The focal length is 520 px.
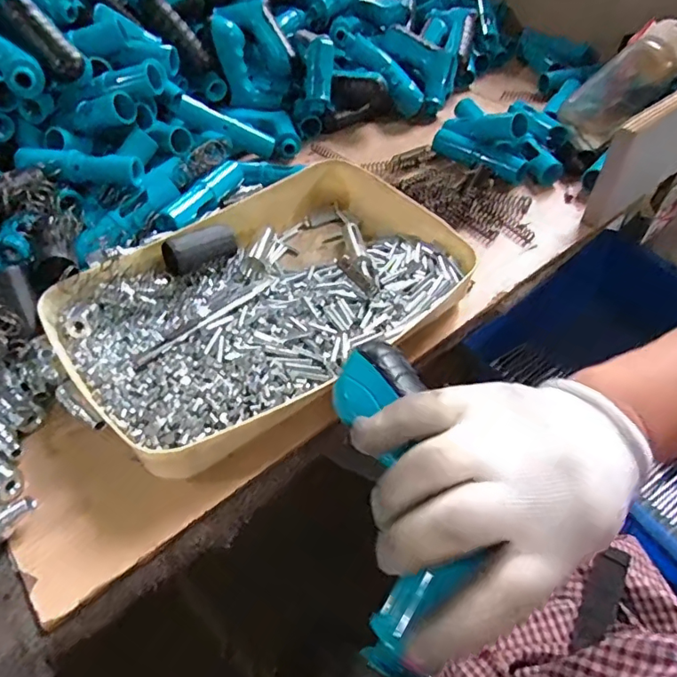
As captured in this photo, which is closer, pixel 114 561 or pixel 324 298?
pixel 114 561

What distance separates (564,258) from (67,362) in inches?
18.54

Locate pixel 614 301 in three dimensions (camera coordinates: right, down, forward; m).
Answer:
(0.373, -0.050, 0.698)

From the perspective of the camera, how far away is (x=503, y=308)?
49.4 cm

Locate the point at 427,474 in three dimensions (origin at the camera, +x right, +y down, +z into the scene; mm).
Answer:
(35, 54, 205)

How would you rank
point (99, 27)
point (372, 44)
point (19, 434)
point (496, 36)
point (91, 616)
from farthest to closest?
point (496, 36) → point (372, 44) → point (99, 27) → point (19, 434) → point (91, 616)

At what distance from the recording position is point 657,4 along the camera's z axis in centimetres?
86.2

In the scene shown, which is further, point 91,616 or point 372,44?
point 372,44

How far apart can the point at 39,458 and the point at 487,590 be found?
0.333 m

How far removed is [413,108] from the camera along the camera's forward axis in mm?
707

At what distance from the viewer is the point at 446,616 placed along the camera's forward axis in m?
0.191

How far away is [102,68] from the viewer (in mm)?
540

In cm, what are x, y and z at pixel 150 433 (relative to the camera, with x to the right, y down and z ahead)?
(-12.4, 6.2, 34.0)

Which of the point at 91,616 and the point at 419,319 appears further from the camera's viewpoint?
the point at 419,319

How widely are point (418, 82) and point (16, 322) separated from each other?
61.2cm

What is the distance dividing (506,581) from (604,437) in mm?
85

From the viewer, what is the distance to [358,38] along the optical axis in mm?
704

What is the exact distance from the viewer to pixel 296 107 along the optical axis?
695 mm

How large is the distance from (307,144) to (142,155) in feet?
0.732

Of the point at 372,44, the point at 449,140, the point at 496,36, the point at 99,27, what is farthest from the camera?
the point at 496,36

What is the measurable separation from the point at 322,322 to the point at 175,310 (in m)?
0.136

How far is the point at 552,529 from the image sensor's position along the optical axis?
194 mm

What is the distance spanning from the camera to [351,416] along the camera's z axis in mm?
245
